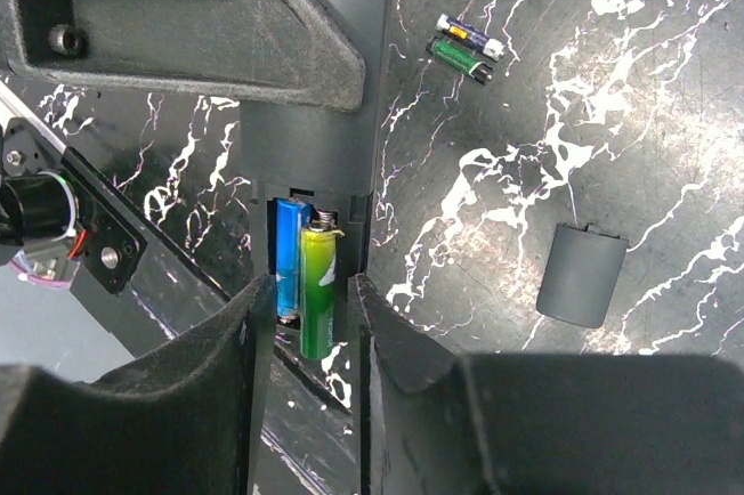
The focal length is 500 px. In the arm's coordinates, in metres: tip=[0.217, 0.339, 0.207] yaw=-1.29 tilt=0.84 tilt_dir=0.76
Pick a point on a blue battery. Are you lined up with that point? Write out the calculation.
Blue battery: pixel (292, 210)
Going straight down, the gripper lands at: (309, 284)
Offset right in the picture ≈ -0.002 m
Offset up in the picture ≈ 0.023 m
Picture right, in the arm's axes = (cos(yaw), sin(yaw)) = (cos(-1.29), sin(-1.29)) = (0.277, -0.961)
Picture up, in the arm's axes = (-sin(yaw), cos(yaw)) = (0.961, 0.277)
Move = offset right × picture right + offset up × picture up = -0.002 × (0.277, -0.961) + 0.023 × (0.961, 0.277) = (0.022, 0.008) m
Goal = tip + move = (0.217, 0.339) + (0.022, 0.008) = (0.239, 0.347) m
Distance to move = √(0.022² + 0.008²) = 0.023 m
Lined up (within 0.02 m)? 0.023 ≥ 0.02, so no
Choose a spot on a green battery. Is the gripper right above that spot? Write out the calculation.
Green battery: pixel (446, 50)
Going straight down, the gripper lands at: (309, 284)
Offset right in the picture ≈ -0.006 m, after correcting for the viewing angle (in raw pixels, the point is right of the landing spot)
Offset up in the picture ≈ 0.099 m
Picture right, in the arm's axes = (cos(yaw), sin(yaw)) = (cos(-1.29), sin(-1.29)) = (0.277, -0.961)
Picture up, in the arm's axes = (-sin(yaw), cos(yaw)) = (0.961, 0.277)
Move = offset right × picture right + offset up × picture up = -0.006 × (0.277, -0.961) + 0.099 × (0.961, 0.277) = (0.093, 0.033) m
Goal = tip + move = (0.217, 0.339) + (0.093, 0.033) = (0.310, 0.372) m
Distance to move = √(0.093² + 0.033²) = 0.099 m
Lined up (within 0.02 m)? 0.099 ≥ 0.02, so no
